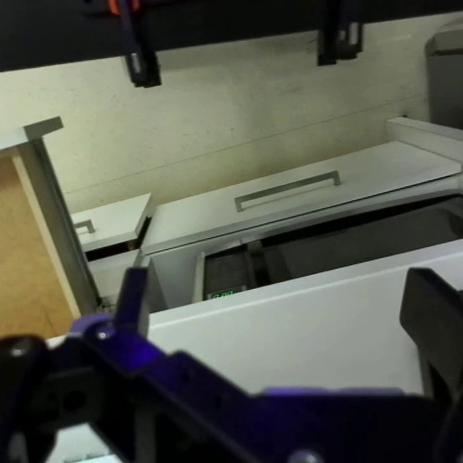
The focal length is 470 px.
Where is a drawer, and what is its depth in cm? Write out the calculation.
Pixel: (391, 166)
Edge pixels: (148, 230), (436, 154)
Size in pixels = sqrt((436 - 148)**2 + (230 - 154)**2) = 298 px
Physical size ~ 69.9 cm
Distance = focal length * physical size / size in pixels = 470 * 69.9 / 298 = 110.2 cm
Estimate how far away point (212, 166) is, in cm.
145.1
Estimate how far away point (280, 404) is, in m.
0.088
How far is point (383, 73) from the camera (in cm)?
135.8
